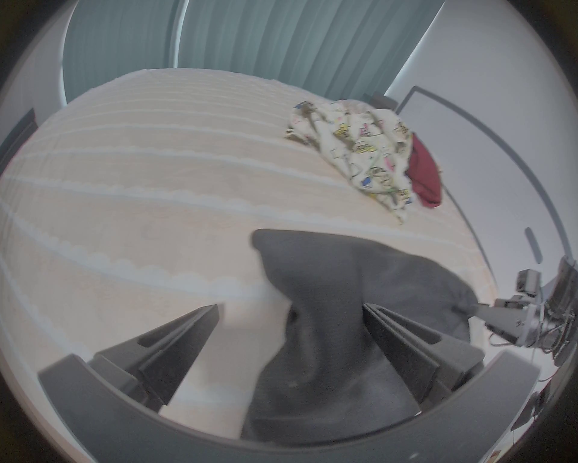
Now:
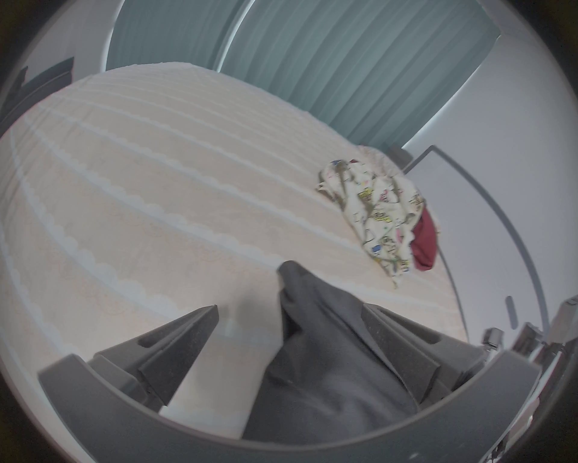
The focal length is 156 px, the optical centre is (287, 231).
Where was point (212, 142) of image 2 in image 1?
[168, 122]
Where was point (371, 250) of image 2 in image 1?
[361, 184]
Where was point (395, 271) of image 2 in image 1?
[395, 204]
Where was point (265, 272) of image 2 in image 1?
[226, 217]
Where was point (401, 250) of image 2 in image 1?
[396, 179]
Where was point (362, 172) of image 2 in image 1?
[333, 110]
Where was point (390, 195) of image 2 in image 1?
[372, 129]
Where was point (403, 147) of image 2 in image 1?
[385, 94]
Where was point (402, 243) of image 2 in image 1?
[396, 171]
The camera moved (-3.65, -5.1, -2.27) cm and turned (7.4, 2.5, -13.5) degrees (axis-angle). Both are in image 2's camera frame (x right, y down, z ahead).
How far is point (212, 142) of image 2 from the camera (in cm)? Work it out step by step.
In image 1: (168, 122)
Lens distortion: too large to triangulate
Depth: about 23.5 cm
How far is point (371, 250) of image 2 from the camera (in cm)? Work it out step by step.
In image 1: (361, 184)
Lens distortion: too large to triangulate
Depth: about 26.3 cm
